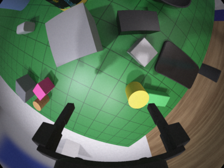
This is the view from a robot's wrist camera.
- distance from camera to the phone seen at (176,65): 14.4 cm.
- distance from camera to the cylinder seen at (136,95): 13.6 cm.
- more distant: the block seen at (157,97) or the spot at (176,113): The spot at (176,113).
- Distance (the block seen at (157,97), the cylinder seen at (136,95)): 6.1 cm.
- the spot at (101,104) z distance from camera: 19.1 cm.
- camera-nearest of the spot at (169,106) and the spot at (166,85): The spot at (166,85).
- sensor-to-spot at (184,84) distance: 16.3 cm.
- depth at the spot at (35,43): 12.7 cm.
